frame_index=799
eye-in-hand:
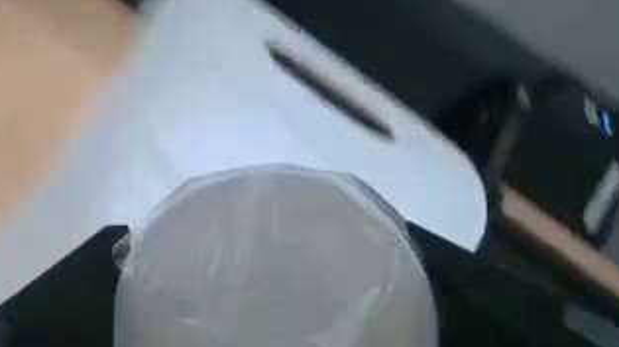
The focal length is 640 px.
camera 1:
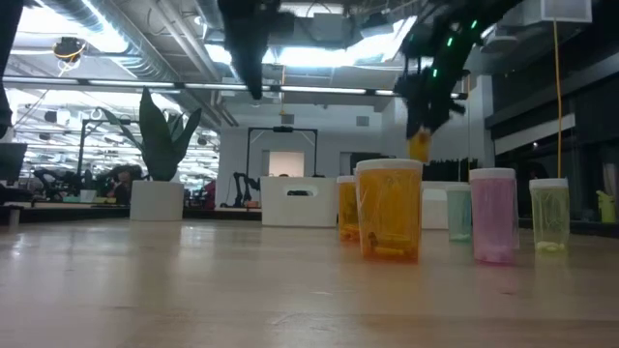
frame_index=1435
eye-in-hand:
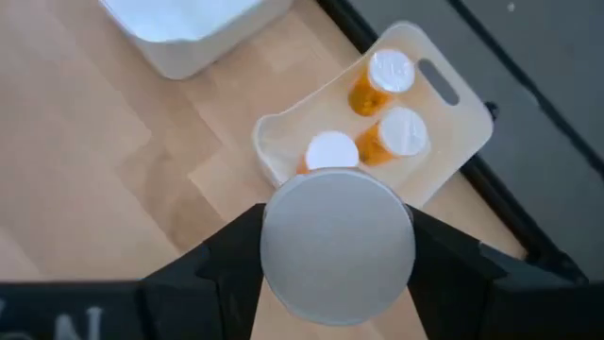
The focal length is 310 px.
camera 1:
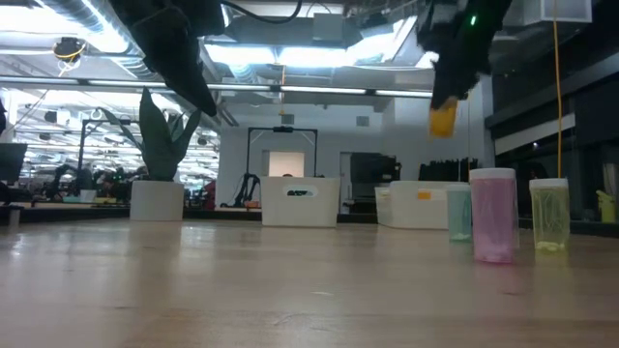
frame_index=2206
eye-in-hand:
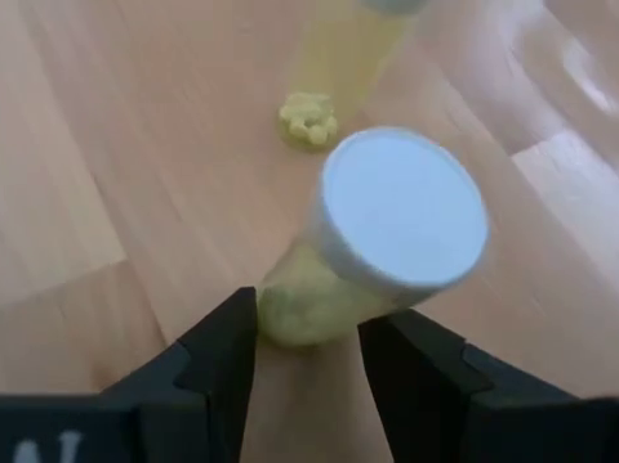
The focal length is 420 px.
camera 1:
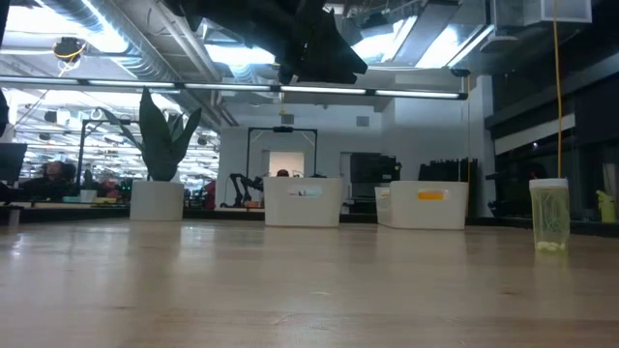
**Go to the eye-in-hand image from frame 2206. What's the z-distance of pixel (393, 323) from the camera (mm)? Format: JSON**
{"value_mm": 84}

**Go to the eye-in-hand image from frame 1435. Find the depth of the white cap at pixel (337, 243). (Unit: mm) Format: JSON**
{"value_mm": 87}

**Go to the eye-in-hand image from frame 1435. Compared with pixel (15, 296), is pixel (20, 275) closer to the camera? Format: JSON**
{"value": false}

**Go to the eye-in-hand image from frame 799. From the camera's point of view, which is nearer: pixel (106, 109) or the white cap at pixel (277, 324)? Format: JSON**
{"value": "white cap at pixel (277, 324)"}

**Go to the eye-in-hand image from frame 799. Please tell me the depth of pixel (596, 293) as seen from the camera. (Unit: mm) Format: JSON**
{"value_mm": 293}

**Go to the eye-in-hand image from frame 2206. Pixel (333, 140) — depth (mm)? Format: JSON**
{"value_mm": 142}

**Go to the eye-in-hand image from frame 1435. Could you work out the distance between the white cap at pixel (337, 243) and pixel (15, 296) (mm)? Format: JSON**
{"value_mm": 68}

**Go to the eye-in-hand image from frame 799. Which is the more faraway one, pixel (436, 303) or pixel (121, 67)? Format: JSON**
{"value": "pixel (121, 67)"}

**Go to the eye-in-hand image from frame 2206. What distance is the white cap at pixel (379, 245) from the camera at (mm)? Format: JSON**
{"value_mm": 55}

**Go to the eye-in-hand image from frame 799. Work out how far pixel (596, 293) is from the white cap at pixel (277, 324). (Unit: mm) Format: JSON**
{"value_mm": 246}

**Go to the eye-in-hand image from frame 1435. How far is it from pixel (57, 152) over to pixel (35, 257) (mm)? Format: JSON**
{"value_mm": 91}

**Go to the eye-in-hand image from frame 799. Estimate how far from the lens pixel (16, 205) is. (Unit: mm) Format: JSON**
{"value_mm": 268}

